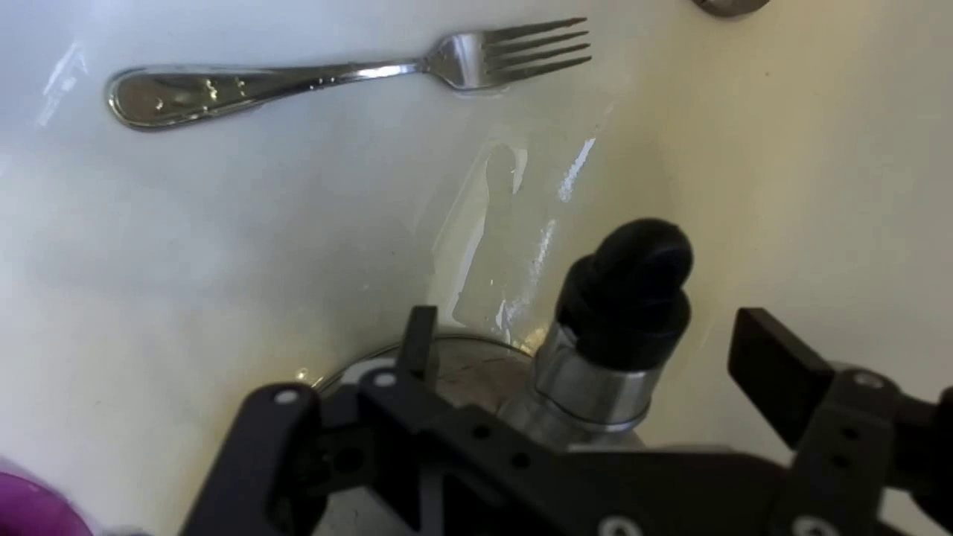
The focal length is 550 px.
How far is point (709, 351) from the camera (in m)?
0.363
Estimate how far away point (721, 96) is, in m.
0.343
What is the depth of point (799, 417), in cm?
12.8
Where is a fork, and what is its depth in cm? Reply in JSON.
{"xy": [164, 95], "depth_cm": 22.1}
